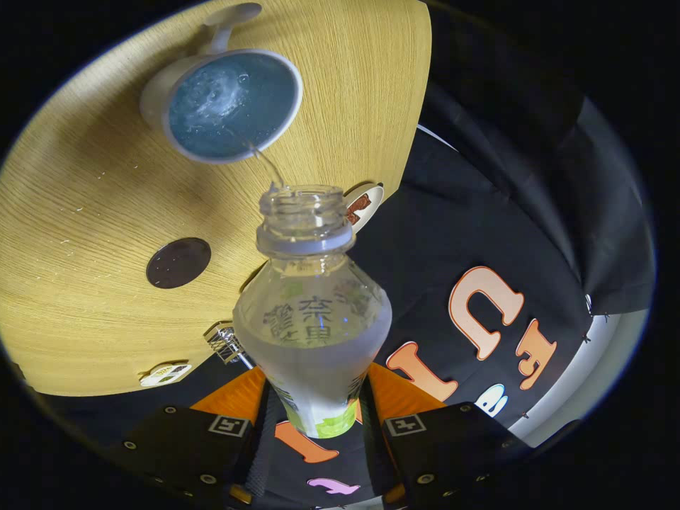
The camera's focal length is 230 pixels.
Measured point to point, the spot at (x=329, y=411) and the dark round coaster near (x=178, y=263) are 29.0 cm apart.
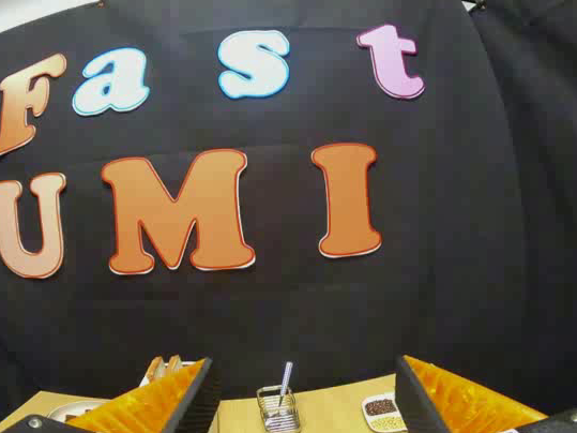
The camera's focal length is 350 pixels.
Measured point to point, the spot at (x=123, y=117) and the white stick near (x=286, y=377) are 78.2 cm apart.
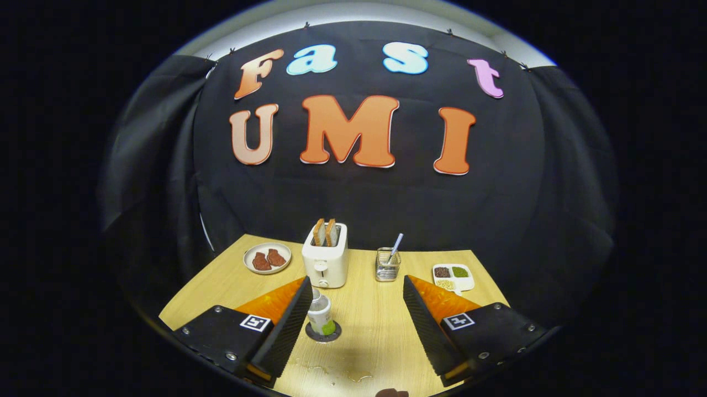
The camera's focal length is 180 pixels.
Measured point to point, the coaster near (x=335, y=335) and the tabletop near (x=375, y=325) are 11.0 cm apart.
